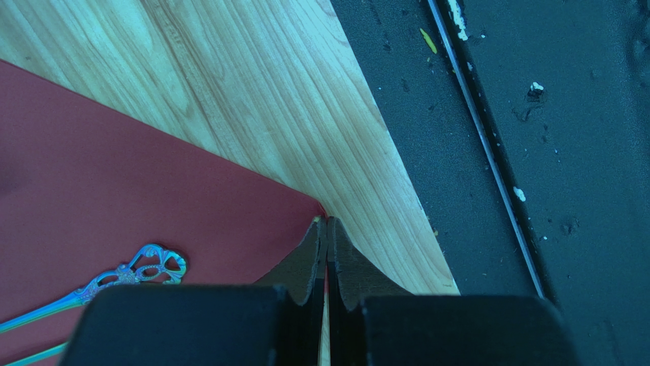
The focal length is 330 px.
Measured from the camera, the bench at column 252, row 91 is 5.5 inches away.
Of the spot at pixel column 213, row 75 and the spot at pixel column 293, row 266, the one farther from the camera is the spot at pixel column 213, row 75.
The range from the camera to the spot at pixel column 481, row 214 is 6.3 inches.
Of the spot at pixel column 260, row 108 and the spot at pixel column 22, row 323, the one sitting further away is the spot at pixel column 22, row 323.
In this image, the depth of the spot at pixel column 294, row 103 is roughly 5.5 inches.
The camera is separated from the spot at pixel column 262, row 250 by 6.2 inches.
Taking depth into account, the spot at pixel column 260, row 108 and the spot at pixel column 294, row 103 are 0.6 inches apart.
